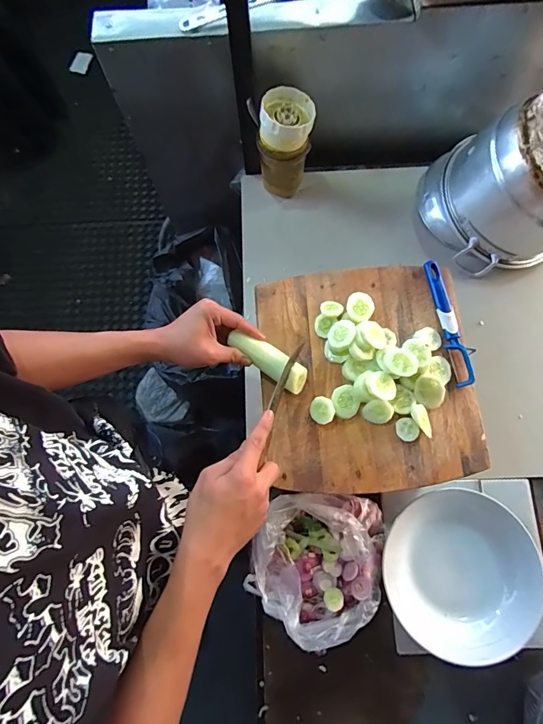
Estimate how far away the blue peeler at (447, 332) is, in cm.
52.9
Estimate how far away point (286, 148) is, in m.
0.659
